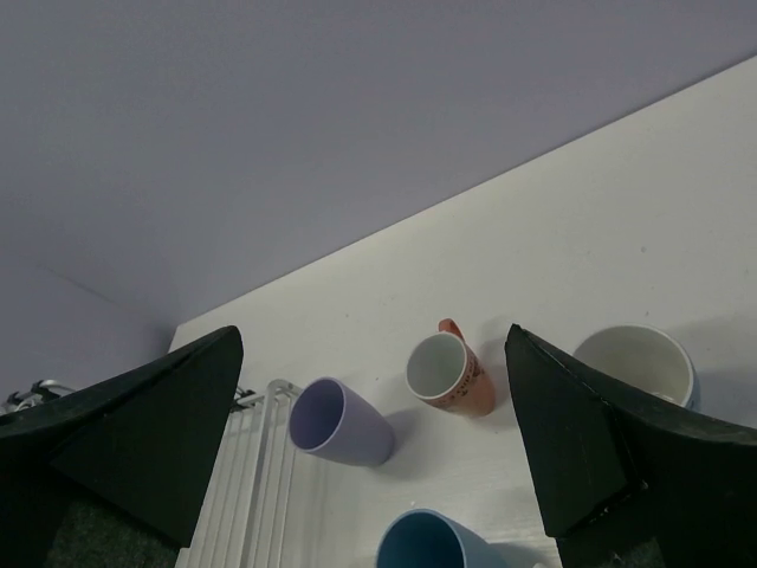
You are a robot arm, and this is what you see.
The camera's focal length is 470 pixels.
With scissors working up from the picture's bottom, which of the salmon-pink mug or the blue cup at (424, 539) do they reach first?
[a] the salmon-pink mug [b] the blue cup
Answer: b
Suppose someone nudged the salmon-pink mug closer to the gripper. In the camera's view, would it shift left or right?
[a] left [b] right
Answer: a
